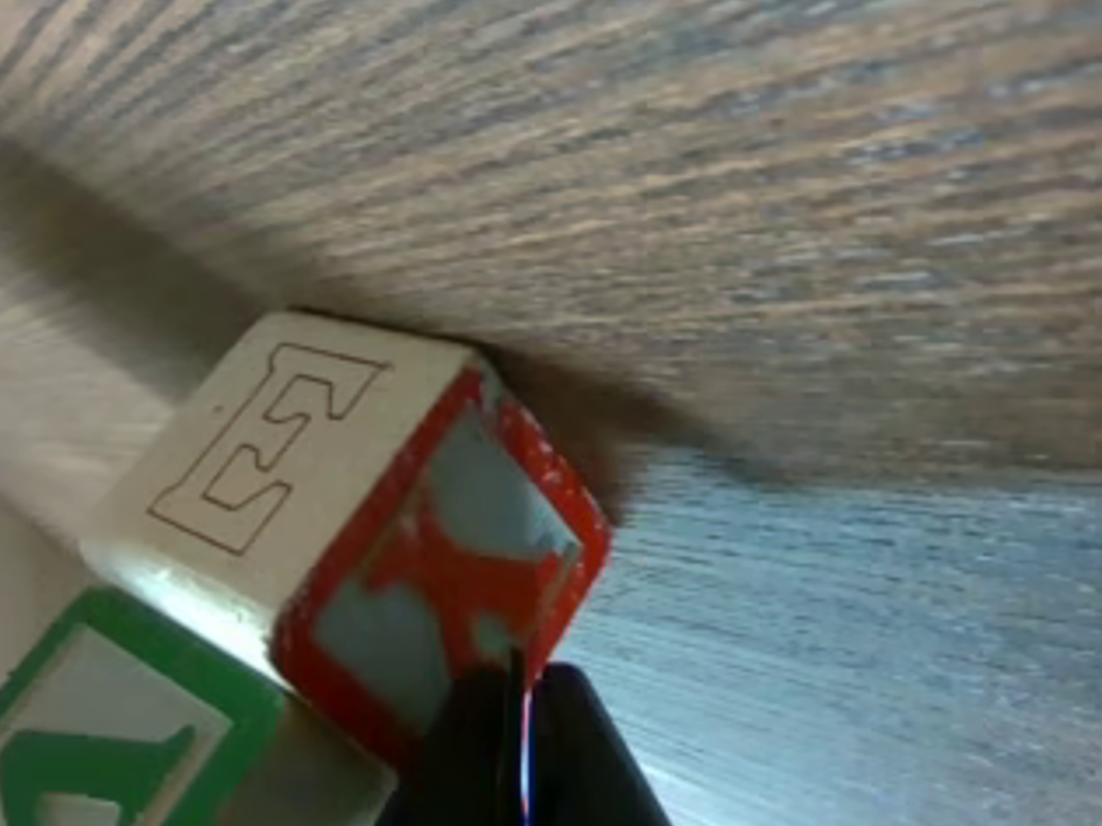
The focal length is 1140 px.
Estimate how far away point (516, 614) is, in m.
0.098
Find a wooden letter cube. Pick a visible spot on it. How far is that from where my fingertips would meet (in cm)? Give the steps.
Where the fingertips would meet: at (522, 715), depth ≈ 9.5 cm
Wooden letter cube: at (351, 523), depth ≈ 8.7 cm
Ahead = object depth - fingertip depth = 8.7 - 9.5 = -0.8 cm
Right of the fingertips ≈ -1.3 cm
Down from the fingertips ≈ -1.8 cm
Distance = √(ahead² + right² + down²) = √((-0.8)² + (-1.3)² + (-1.8)²) = 2.4 cm
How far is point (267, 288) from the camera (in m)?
0.113
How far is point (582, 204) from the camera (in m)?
0.070
